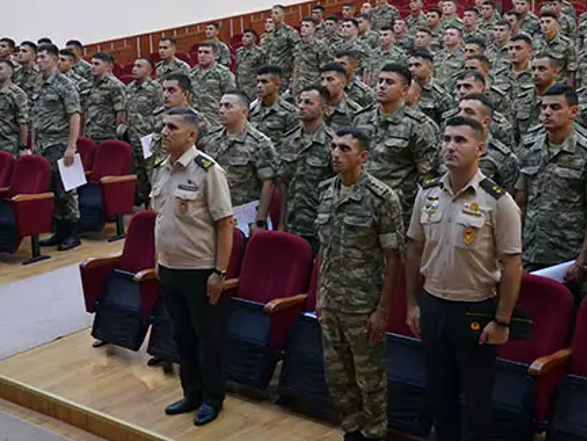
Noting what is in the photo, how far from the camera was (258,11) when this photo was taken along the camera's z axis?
624 inches

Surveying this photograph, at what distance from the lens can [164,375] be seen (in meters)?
5.10

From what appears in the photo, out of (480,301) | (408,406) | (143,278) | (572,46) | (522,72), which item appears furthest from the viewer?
(572,46)

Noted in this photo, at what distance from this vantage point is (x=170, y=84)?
5275mm

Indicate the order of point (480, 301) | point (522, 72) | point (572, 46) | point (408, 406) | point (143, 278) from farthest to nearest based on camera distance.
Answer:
point (572, 46), point (522, 72), point (143, 278), point (408, 406), point (480, 301)

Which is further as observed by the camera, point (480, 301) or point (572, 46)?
point (572, 46)

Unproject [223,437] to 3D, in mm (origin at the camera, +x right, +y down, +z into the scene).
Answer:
(-308, 938, 4362)

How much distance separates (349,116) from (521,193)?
1.41 meters

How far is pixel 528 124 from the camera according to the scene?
22.9ft

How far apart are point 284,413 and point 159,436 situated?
59 cm

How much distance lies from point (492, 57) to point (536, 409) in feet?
19.8

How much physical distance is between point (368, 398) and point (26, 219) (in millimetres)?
3755

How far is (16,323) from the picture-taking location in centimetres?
590

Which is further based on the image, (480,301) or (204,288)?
(204,288)

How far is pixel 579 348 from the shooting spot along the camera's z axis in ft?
12.8

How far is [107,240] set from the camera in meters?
7.78

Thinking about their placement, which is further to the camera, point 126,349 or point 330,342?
point 126,349

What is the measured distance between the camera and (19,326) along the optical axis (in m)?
5.85

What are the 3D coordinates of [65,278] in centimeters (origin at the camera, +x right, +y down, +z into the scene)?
(-155, 40, 676)

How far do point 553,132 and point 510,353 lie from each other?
1.07 meters

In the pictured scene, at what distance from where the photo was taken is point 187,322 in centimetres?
454

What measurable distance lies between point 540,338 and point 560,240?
0.74 meters

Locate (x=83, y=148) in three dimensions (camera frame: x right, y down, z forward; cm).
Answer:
(-167, -57, 786)
